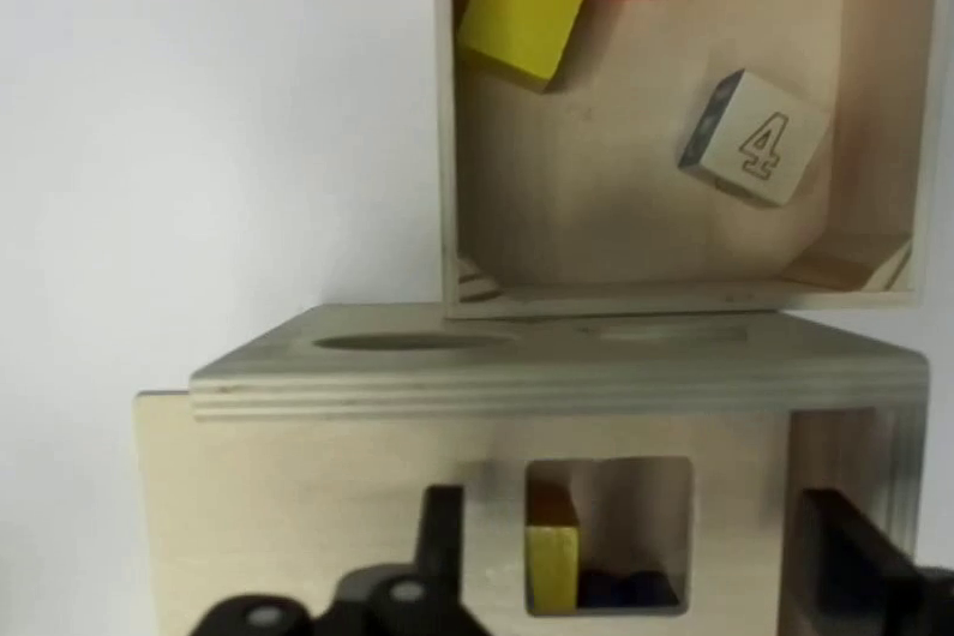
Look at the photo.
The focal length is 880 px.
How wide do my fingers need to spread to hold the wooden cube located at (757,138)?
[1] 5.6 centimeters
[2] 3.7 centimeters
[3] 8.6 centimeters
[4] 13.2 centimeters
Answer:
[2] 3.7 centimeters
